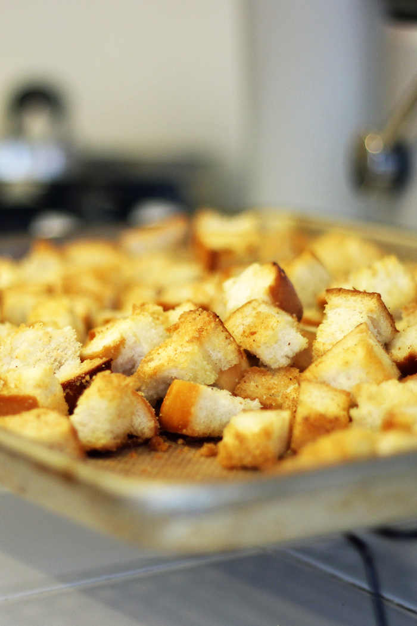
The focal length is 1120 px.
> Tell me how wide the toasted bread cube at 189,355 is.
2.0 centimetres
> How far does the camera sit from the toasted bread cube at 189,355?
33.7 centimetres
